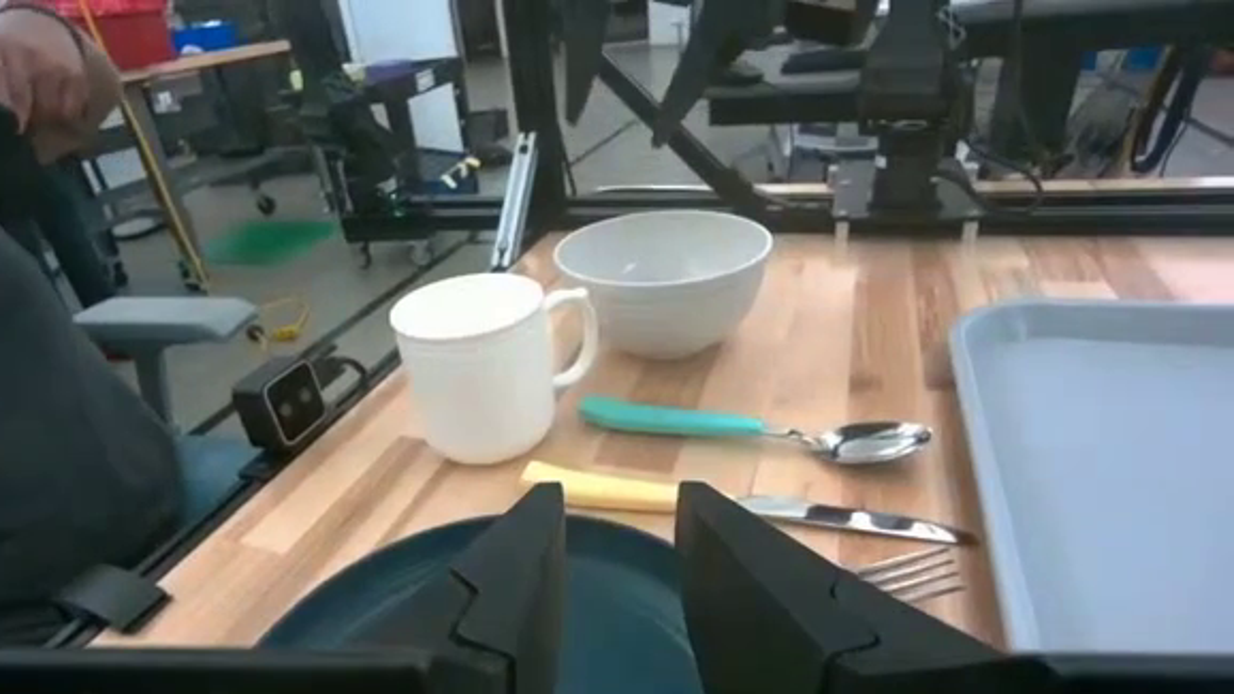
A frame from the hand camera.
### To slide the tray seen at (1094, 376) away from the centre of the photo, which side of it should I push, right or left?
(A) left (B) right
A

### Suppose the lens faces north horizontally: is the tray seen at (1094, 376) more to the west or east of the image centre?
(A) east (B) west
A

